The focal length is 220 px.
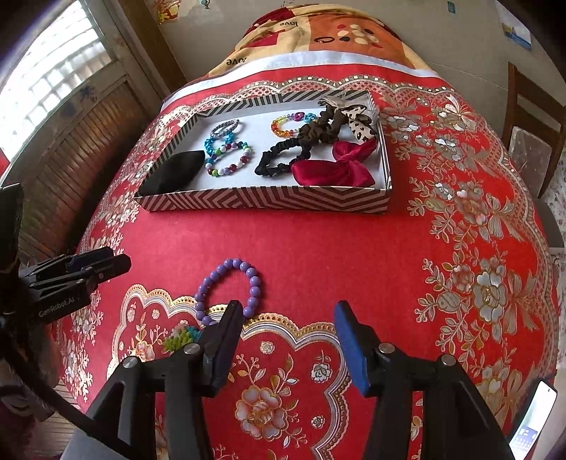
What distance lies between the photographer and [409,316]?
151 mm

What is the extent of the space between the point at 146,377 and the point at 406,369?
0.10 metres

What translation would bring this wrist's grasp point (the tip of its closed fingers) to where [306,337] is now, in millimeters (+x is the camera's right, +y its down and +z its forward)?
(16, 32, 36)

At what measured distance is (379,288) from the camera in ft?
0.55

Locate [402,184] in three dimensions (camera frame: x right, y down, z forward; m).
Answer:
(0.129, -0.073, 0.208)

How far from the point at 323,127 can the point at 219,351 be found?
27.5 cm

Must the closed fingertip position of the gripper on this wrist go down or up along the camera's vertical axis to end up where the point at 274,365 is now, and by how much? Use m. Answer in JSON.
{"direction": "down", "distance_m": 0.056}

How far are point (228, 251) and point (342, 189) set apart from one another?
126 millimetres

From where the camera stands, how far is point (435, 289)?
153 millimetres

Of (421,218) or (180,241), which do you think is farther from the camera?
(180,241)

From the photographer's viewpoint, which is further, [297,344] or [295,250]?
[295,250]

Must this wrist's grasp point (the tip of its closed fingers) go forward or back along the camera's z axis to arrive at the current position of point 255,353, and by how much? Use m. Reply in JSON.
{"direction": "forward", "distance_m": 0.038}

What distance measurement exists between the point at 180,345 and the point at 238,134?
12.56 inches

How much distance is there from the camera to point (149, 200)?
9.86 inches

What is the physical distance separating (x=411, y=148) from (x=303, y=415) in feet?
1.05

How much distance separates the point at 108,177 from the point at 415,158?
30.65 inches

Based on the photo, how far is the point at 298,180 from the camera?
20.4 cm

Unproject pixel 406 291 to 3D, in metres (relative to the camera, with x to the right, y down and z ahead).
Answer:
(0.102, 0.034, 0.160)

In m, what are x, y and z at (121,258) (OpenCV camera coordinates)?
(-0.153, 0.006, 0.162)

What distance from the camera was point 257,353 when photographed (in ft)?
0.55

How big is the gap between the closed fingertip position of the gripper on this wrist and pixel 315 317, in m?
0.05

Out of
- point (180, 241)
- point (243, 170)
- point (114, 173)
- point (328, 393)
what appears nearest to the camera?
point (328, 393)

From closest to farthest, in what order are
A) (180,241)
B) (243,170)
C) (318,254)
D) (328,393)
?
(328,393) < (318,254) < (180,241) < (243,170)

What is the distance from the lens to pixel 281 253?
0.20 metres

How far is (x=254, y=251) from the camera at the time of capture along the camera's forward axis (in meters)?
0.21

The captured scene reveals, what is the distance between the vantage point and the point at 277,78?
0.33 m
